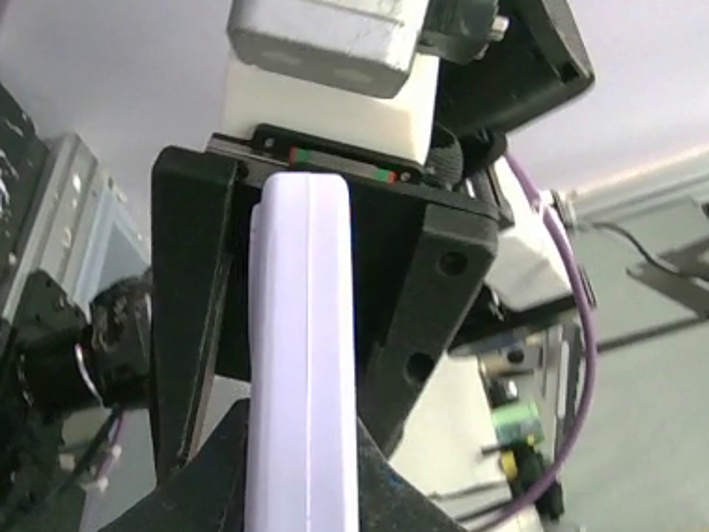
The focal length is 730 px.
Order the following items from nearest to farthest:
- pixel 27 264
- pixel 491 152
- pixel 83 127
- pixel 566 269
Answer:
1. pixel 491 152
2. pixel 566 269
3. pixel 27 264
4. pixel 83 127

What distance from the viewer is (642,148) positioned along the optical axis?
81.0 cm

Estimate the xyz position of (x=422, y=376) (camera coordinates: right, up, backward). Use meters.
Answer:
(0.020, -0.032, -0.213)

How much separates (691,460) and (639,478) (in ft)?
0.627

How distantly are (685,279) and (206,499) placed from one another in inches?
28.09

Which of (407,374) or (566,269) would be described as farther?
(566,269)

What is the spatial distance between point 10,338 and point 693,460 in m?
2.641

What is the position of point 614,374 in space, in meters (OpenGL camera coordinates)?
(1.047, -0.440, -2.990)

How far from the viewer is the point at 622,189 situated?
81.5 cm

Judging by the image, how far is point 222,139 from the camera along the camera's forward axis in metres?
0.210

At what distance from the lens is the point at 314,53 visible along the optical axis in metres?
0.161

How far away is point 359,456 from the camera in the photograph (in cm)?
10.6

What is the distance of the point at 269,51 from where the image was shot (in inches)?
6.44

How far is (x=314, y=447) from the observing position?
3.12 inches

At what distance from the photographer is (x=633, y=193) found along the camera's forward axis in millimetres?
809

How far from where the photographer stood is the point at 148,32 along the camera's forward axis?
25.82 inches

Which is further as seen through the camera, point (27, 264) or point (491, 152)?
point (27, 264)

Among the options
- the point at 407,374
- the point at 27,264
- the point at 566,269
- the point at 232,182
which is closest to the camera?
the point at 232,182

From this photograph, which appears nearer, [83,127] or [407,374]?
[407,374]

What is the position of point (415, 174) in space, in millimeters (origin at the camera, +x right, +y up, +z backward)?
(17, 25, -210)

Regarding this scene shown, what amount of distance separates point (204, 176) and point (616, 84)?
650 millimetres

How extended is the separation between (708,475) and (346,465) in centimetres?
287.2

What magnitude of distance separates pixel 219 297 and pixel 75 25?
53.5cm
